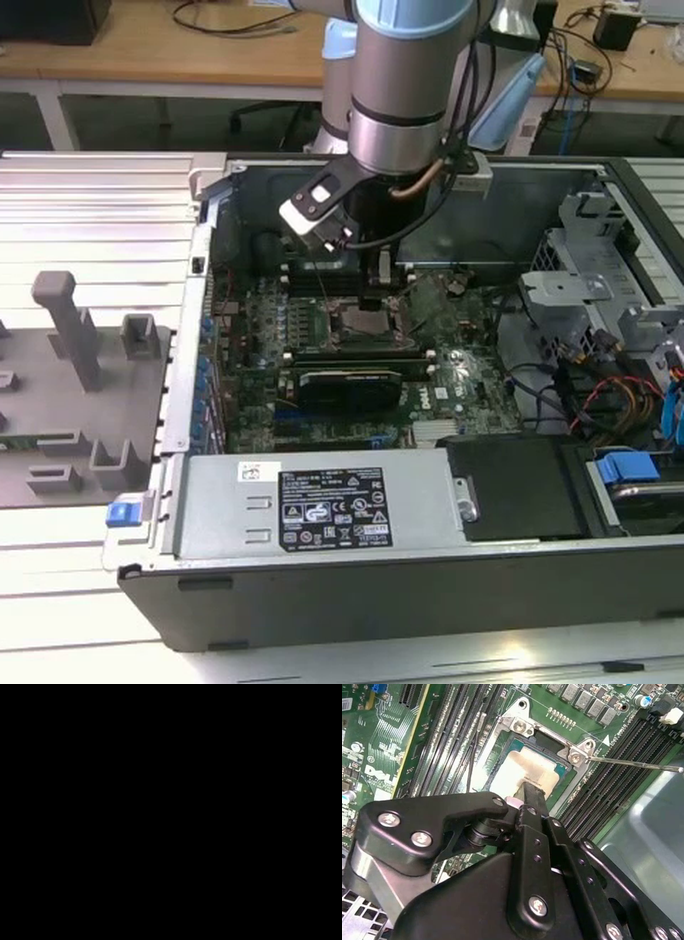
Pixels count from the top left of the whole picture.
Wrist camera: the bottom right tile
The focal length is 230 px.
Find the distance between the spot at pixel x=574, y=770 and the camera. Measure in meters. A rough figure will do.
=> Estimated at 0.17m.
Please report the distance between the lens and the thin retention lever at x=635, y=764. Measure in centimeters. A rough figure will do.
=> It's 12cm away.
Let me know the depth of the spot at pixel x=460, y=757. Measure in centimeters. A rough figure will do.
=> About 17cm from the camera.
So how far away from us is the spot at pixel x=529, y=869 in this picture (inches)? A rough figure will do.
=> Its depth is about 3in.
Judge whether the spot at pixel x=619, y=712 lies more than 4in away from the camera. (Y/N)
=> Y
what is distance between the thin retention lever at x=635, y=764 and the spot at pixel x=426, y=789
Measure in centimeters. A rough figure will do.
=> About 15cm apart.
